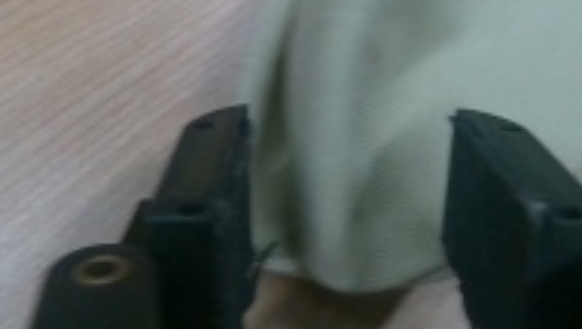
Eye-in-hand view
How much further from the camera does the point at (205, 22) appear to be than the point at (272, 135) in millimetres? 26 millimeters
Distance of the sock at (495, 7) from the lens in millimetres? 115 millimeters
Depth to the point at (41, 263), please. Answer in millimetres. 117 millimeters
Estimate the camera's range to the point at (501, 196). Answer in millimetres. 79 millimeters
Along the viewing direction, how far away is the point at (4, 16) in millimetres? 130 millimeters
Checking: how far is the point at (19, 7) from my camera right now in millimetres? 131 millimeters
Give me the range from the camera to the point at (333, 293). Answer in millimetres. 115 millimeters
